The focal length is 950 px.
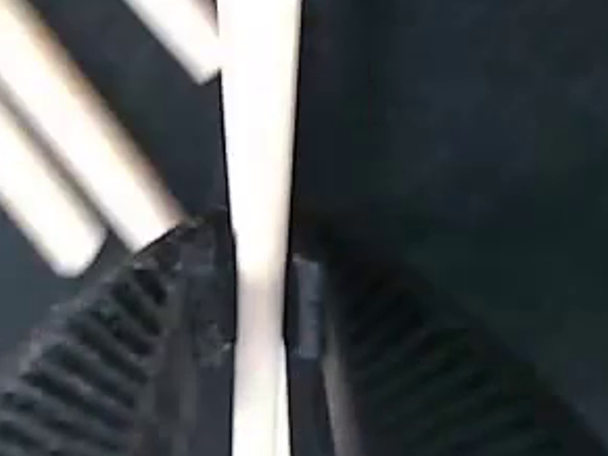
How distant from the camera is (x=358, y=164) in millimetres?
118

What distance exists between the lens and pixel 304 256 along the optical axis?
0.394ft

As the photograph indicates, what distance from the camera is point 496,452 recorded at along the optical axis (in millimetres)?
93

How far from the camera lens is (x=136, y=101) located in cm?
11.6

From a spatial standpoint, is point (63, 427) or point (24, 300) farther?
point (24, 300)

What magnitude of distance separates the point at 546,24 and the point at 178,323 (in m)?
0.054

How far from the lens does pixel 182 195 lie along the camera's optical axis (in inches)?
4.81

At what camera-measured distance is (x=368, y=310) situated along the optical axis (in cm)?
11.2

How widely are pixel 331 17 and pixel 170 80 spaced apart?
0.070ft

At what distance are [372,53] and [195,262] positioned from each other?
0.034 meters

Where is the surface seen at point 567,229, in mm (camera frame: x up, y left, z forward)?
(0, -34, 122)

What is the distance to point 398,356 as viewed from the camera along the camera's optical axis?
0.106 m

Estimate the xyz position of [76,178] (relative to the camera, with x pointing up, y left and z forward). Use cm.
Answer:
(0.6, 2.9, 12.2)

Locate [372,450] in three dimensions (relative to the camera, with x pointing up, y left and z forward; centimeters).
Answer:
(-2.1, -0.7, 9.5)

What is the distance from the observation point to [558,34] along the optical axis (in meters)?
0.107

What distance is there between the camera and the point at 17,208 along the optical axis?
0.125 m

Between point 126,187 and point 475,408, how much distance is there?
0.051 metres

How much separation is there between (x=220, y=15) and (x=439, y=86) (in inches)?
1.08

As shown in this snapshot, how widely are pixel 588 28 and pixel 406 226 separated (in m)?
0.034
